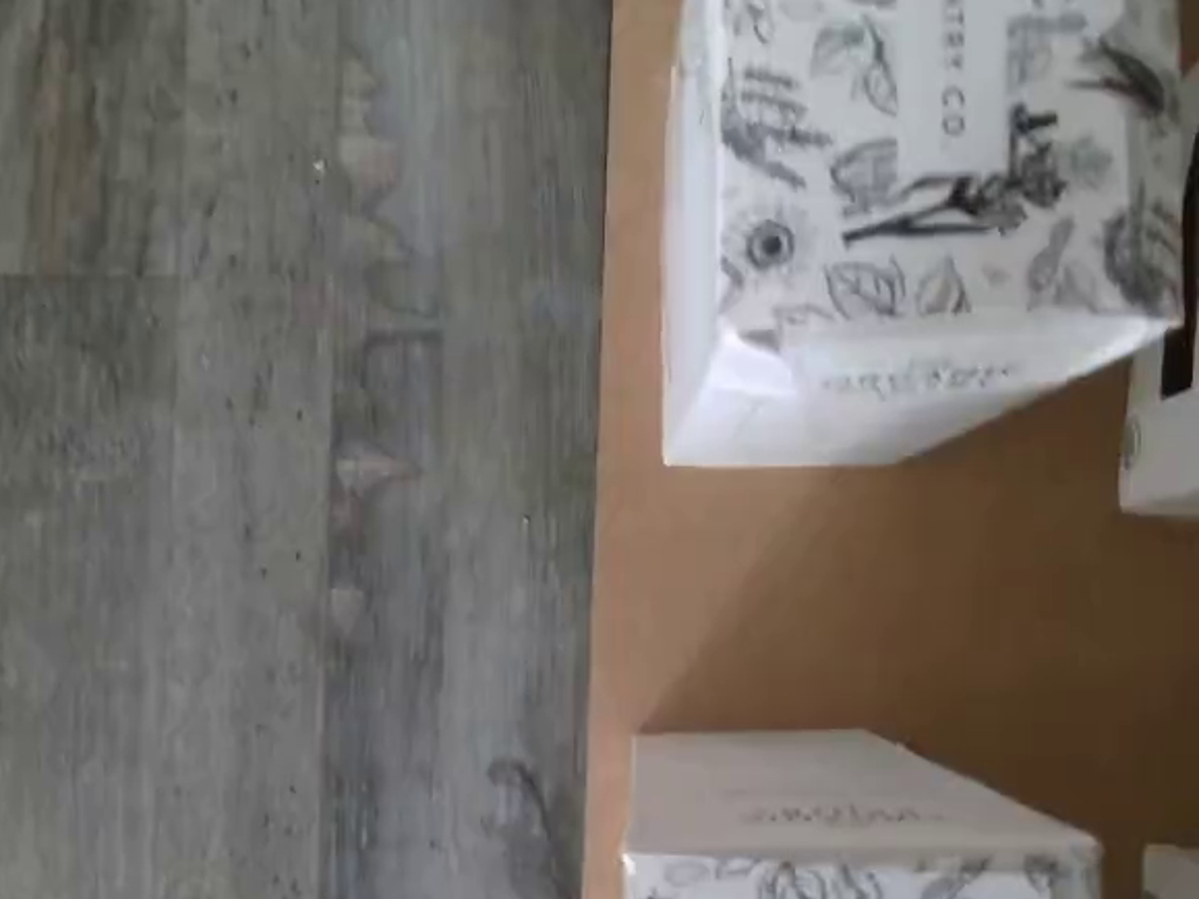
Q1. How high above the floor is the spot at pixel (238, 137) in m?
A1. 0.000

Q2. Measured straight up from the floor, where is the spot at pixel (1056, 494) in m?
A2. 0.077

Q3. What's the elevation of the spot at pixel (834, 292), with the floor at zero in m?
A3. 0.257

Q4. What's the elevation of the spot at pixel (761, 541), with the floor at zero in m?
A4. 0.073

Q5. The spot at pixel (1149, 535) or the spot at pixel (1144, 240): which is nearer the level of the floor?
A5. spot at pixel (1149, 535)

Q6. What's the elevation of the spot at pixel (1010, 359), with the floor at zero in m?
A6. 0.244

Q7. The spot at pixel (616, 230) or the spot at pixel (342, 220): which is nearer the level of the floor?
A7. spot at pixel (342, 220)

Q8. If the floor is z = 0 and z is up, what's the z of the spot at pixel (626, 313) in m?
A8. 0.071

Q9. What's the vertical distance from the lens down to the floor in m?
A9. 0.429

